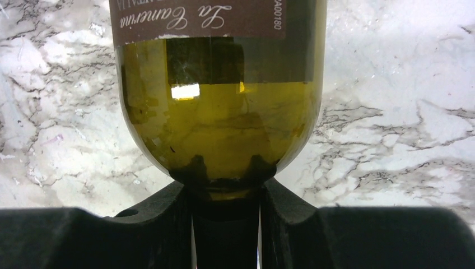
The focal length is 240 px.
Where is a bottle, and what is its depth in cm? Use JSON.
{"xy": [220, 58], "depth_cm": 7.1}
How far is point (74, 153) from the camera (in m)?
0.211
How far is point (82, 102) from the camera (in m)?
0.194
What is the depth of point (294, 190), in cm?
19.3
